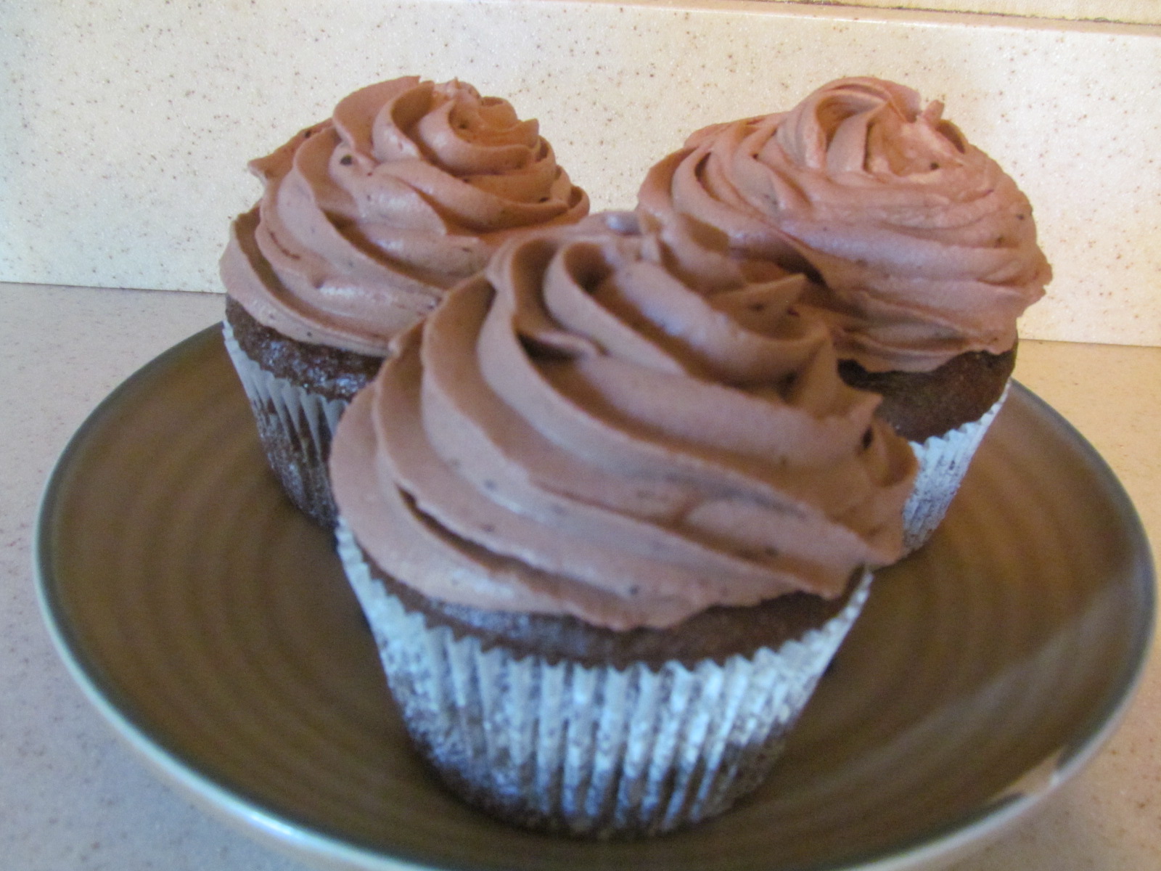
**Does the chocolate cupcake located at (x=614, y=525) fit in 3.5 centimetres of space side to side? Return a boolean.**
false

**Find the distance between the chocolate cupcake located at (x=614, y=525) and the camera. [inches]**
Approximately 6.3 inches.

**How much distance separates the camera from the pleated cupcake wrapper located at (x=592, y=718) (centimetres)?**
Close to 17.9 centimetres.

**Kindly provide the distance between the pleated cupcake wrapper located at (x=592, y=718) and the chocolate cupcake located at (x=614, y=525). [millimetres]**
Straight line: 32 millimetres.

